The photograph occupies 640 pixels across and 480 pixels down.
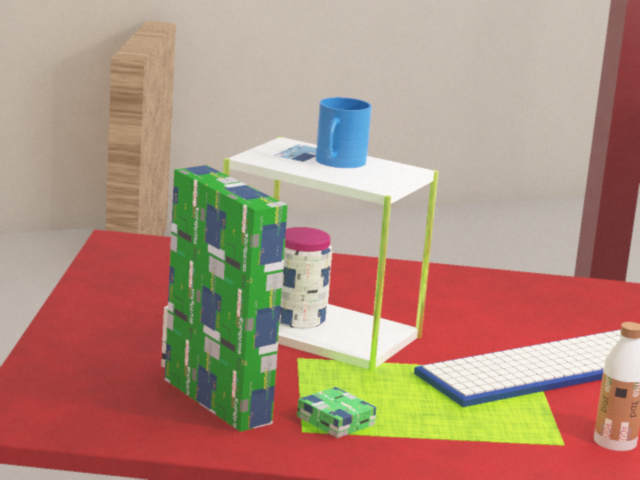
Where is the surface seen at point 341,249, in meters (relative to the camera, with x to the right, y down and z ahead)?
(0.066, 0.029, 5.012)

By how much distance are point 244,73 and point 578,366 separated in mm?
2688

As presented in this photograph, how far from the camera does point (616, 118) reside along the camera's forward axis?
3467mm

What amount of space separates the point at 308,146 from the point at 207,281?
0.43m

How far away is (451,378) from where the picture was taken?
97.38 inches

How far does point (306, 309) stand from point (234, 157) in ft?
0.88

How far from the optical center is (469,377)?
8.134 ft

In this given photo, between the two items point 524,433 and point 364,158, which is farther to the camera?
point 364,158

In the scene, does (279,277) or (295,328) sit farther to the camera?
(295,328)

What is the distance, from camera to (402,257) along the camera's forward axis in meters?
4.98

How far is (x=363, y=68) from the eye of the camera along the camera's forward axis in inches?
205.73

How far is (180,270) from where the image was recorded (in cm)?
235.1

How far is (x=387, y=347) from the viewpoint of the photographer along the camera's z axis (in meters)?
2.57

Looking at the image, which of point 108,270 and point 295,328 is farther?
point 108,270

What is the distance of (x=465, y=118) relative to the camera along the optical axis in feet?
17.85

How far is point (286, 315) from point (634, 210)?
3.900ft

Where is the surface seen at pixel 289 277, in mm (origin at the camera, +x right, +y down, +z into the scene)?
(-48, 59, 2589)
